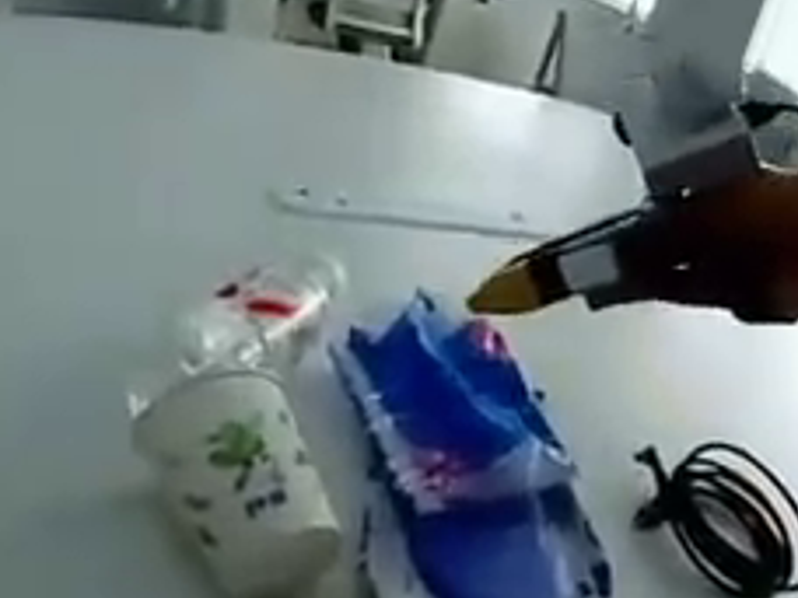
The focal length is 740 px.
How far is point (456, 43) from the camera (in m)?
3.42
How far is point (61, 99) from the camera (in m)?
0.70
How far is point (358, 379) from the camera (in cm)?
40.0
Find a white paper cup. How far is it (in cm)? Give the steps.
Pixel: (218, 438)
Edge pixels: (177, 519), (305, 455)
Apparent span = √((305 - 177)² + (519 - 455)²) = 143 px
Real span ≈ 5.7 cm
Distance = focal length × real span / apparent span = 740 × 5.7 / 143 = 29.5 cm
